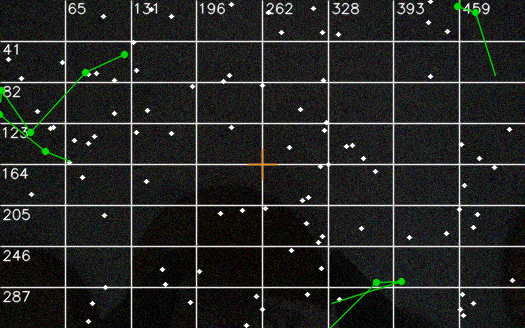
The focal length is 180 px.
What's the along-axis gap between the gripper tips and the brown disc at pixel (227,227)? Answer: Around 0.8 centimetres
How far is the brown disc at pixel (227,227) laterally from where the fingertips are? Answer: 1.4 centimetres to the left
